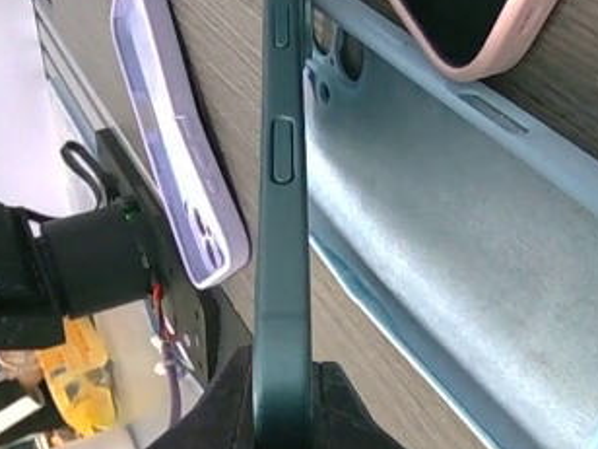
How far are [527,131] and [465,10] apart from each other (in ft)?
0.087

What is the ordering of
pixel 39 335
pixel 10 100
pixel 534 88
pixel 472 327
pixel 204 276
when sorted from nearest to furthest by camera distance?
pixel 534 88
pixel 472 327
pixel 204 276
pixel 39 335
pixel 10 100

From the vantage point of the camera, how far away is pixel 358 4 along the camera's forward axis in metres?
0.198

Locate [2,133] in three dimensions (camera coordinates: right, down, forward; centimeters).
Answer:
(-28.2, -8.6, 73.1)

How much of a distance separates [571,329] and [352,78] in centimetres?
9.4

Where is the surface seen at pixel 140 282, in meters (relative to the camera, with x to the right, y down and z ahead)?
(-0.095, 0.035, 0.458)

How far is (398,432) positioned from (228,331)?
16.8 centimetres

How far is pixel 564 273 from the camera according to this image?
0.519 feet

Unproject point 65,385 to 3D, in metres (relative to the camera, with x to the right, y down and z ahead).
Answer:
(-0.276, 0.190, 0.884)

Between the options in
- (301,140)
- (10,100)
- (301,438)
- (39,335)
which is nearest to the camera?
(301,438)

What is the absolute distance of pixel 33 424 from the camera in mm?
1628

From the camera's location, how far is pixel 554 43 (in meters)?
0.146

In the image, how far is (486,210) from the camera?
0.581ft

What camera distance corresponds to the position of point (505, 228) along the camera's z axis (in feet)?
0.564

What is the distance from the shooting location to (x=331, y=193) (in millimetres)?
246

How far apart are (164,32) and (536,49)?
8.77 inches

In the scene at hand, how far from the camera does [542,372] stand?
17.0cm

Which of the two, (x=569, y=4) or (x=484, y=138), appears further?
(x=484, y=138)

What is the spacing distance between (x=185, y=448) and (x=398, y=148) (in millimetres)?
127

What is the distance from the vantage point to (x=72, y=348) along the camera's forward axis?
2.880 ft

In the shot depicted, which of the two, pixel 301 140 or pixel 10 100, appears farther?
pixel 10 100

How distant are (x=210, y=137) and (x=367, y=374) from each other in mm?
139

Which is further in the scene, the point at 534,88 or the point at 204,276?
the point at 204,276
